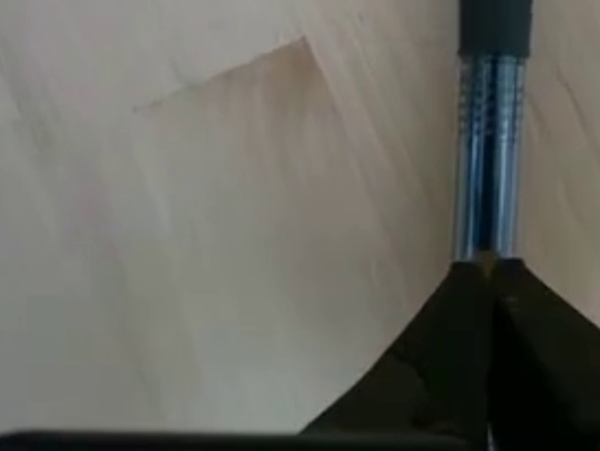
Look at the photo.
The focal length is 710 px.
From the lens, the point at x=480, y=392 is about 6.5 centimetres away.
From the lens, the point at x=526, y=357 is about 7.6 centimetres away.
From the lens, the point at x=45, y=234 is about 12.2 centimetres away.
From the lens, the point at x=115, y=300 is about 12.2 centimetres away.
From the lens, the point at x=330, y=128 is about 11.2 centimetres away.
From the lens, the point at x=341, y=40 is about 10.9 centimetres away.
